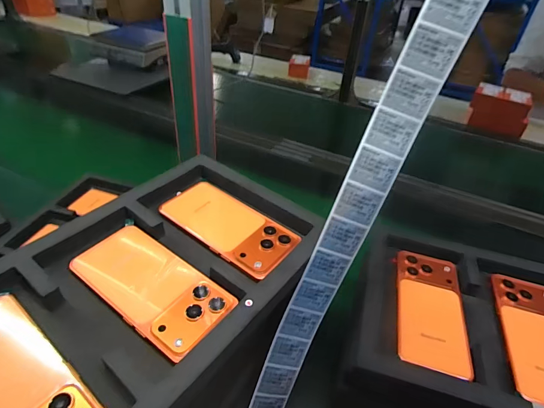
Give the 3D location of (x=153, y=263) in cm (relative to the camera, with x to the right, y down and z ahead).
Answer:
(-12.0, 6.0, 35.0)

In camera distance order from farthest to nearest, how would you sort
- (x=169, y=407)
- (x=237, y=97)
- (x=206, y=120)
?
(x=237, y=97), (x=206, y=120), (x=169, y=407)

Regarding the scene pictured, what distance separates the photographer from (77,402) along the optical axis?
245mm

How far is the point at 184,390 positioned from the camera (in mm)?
251

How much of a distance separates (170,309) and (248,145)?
2.385ft

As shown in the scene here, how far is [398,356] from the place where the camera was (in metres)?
0.36

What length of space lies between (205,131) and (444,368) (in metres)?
0.43

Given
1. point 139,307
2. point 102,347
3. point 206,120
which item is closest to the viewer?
point 102,347

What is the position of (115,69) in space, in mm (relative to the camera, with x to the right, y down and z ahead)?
(-738, -634, 1630)

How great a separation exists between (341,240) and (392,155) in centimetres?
9.7

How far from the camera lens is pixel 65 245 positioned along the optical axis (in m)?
0.35

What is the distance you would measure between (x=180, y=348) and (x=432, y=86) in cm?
31.3

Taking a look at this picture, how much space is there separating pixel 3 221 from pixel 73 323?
455 millimetres

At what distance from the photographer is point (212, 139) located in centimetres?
54.3

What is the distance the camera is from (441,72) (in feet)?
0.99

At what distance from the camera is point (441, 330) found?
0.39 meters

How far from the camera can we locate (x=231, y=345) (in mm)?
284

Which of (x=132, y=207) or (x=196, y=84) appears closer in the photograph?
(x=132, y=207)

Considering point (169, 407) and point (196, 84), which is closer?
point (169, 407)

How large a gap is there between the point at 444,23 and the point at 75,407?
0.41 meters

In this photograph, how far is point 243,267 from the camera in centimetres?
35.1

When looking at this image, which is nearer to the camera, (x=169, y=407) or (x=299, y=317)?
(x=169, y=407)

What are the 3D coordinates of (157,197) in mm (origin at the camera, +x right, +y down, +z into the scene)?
(-140, -8, 423)
